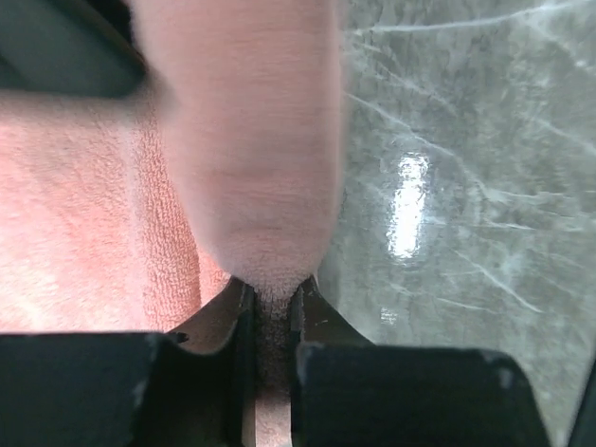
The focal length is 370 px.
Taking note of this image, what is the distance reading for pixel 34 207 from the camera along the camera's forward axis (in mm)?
171

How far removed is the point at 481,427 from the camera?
29 mm

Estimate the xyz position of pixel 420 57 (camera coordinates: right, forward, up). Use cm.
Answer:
(4.8, 14.7, 6.6)

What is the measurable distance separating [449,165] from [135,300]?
0.157 metres

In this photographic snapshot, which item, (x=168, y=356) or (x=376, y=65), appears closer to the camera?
(x=168, y=356)

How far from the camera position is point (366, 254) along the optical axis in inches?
6.79

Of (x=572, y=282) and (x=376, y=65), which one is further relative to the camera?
(x=572, y=282)

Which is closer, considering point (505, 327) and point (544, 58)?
point (544, 58)

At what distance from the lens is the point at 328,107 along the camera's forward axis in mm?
152

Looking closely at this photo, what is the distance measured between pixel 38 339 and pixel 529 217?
181 mm

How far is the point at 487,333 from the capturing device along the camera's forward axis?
0.181 meters

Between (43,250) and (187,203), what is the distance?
0.269ft

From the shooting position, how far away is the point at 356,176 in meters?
0.162

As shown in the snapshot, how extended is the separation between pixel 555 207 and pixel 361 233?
3.33 inches

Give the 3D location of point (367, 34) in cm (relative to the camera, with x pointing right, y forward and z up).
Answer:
(2.7, 14.5, 7.4)

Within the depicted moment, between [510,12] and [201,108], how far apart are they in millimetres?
123

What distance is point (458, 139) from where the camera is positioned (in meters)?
0.155

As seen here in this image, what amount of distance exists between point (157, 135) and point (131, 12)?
0.146ft

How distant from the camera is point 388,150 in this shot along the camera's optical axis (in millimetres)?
158

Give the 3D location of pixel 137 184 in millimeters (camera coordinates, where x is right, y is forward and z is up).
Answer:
(-70, 161, 17)

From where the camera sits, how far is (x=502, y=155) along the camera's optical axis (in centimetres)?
15.5

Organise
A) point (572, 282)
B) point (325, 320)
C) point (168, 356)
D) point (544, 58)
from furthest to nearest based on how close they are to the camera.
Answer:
point (572, 282) > point (544, 58) > point (325, 320) > point (168, 356)

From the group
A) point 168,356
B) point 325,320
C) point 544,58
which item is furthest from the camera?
point 544,58
